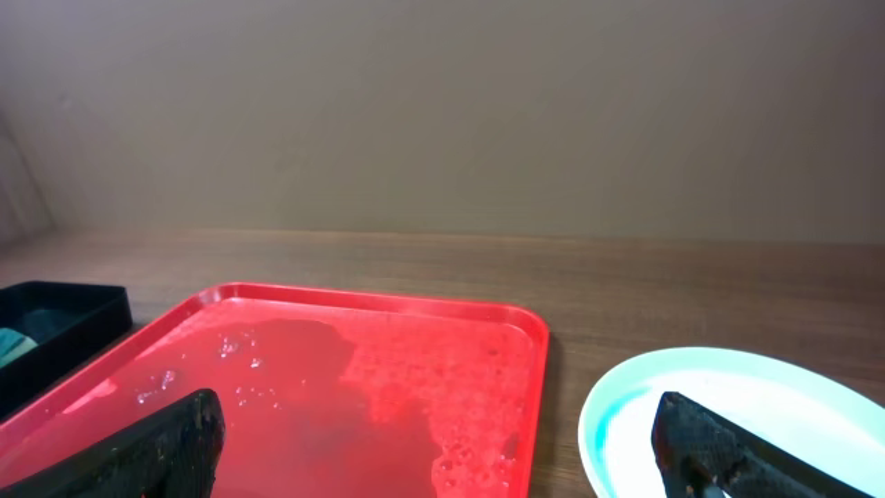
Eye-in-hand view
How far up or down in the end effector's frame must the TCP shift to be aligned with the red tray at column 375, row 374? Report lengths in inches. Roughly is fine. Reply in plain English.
The up/down offset of the red tray at column 375, row 374 from the tool axis, in gripper coordinates, is 7 in down.
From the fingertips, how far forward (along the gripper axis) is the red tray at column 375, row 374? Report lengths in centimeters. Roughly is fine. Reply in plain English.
Measured along the approach axis, the fingertips are short of the red tray at column 375, row 374 by 23 cm.
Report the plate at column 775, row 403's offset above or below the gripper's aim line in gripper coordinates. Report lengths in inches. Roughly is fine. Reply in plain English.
The TCP, moving up or down in the gripper frame to center on the plate at column 775, row 403, needs to go 6 in down.
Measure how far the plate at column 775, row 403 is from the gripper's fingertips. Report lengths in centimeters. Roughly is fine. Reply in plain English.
The distance separating the plate at column 775, row 403 from the fingertips is 33 cm.
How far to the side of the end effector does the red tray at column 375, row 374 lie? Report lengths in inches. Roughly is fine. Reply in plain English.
Compared with the fingertips, the red tray at column 375, row 374 sits off to the side by 2 in left.
